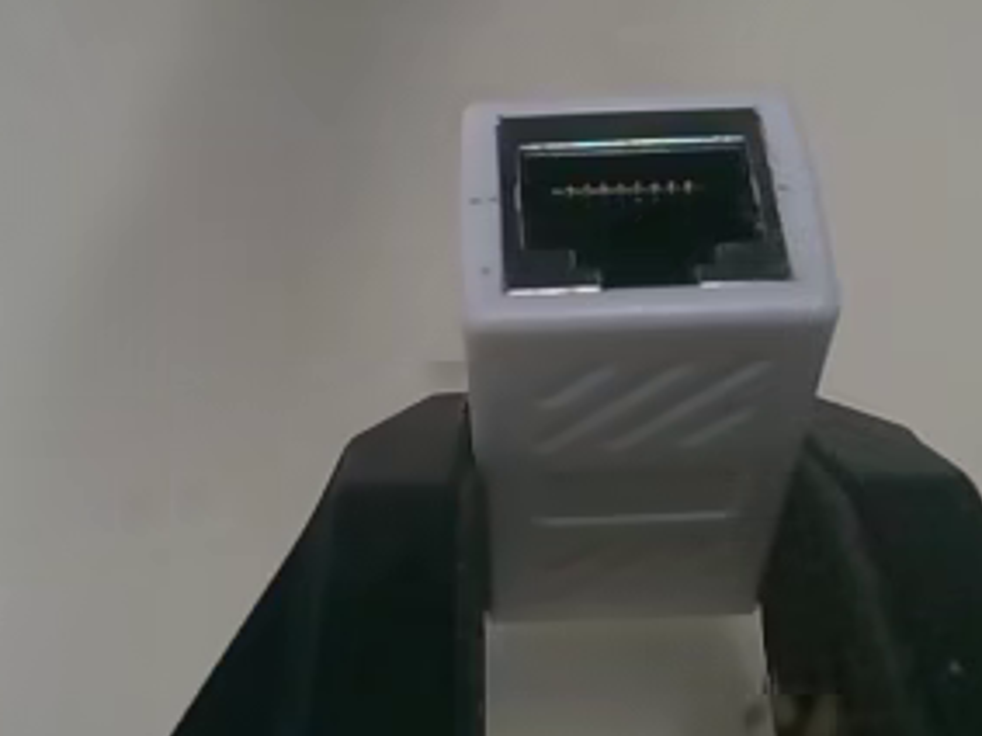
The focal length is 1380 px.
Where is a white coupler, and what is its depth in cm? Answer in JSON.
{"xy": [636, 341], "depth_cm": 7.7}
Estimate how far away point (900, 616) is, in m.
0.069
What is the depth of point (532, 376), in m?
0.080
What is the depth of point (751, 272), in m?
0.077
